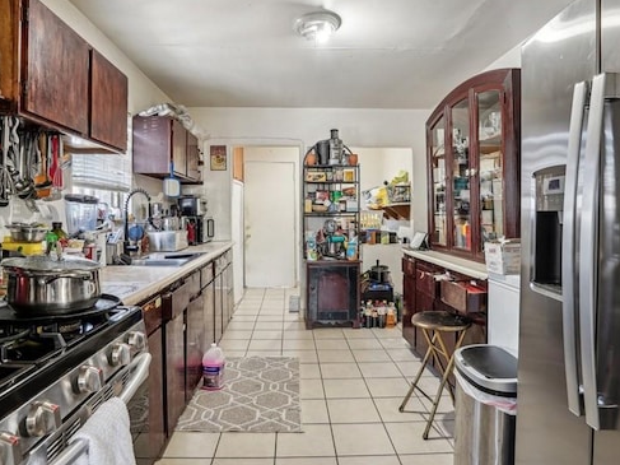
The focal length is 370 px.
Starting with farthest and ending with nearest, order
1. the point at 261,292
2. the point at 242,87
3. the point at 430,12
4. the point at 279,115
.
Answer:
the point at 261,292 > the point at 279,115 > the point at 242,87 > the point at 430,12

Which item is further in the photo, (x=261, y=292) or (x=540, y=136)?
(x=261, y=292)

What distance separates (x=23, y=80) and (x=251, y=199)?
5.03 meters

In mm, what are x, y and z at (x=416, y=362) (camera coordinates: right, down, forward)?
(936, 1139, 3293)

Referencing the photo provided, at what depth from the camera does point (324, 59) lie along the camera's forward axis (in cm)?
322

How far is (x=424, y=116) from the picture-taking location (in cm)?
479

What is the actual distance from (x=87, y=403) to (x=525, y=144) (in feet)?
5.05

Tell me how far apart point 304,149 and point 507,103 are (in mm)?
2612

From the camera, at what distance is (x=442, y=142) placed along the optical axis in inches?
140

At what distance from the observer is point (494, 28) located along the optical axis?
2734mm

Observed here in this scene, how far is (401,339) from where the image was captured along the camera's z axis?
12.8ft

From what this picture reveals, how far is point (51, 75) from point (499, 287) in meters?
2.33

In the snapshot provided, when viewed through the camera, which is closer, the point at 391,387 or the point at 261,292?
the point at 391,387

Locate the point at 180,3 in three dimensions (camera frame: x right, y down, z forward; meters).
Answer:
(-0.82, -1.45, 2.31)

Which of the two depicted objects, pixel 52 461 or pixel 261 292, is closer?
pixel 52 461

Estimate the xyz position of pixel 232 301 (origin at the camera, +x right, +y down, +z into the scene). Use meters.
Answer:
(-0.98, 0.86, 4.63)

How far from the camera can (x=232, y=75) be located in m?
3.57

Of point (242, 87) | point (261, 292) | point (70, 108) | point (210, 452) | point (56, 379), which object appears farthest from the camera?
point (261, 292)

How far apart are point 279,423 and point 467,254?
6.18 feet

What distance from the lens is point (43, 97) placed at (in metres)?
1.51

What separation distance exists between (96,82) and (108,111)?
0.18 m

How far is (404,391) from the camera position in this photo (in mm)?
2732

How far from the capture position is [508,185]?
97.9 inches
